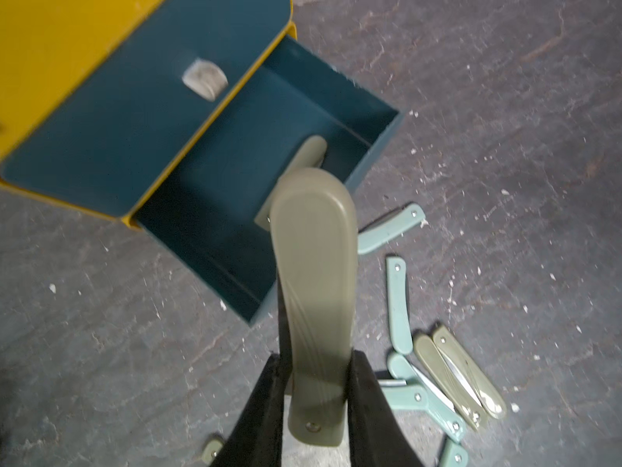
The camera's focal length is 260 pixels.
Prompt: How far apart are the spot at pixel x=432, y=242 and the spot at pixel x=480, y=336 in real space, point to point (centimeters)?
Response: 10.8cm

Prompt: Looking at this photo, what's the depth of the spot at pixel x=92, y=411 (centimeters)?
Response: 29.3cm

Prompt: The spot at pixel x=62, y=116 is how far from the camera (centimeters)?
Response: 11.2cm

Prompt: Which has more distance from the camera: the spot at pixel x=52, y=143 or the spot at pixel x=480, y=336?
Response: the spot at pixel x=480, y=336

